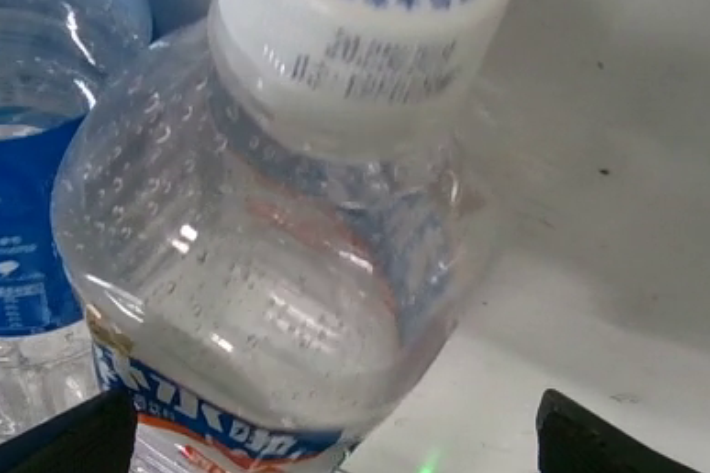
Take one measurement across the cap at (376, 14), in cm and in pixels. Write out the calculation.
Physical span ≈ 3.4 cm
Edge pixels: (211, 14), (501, 14)
Span in pixels = 501 - 211 = 290 px
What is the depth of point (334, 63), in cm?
7.7
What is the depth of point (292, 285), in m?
0.103
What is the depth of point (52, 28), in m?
0.110
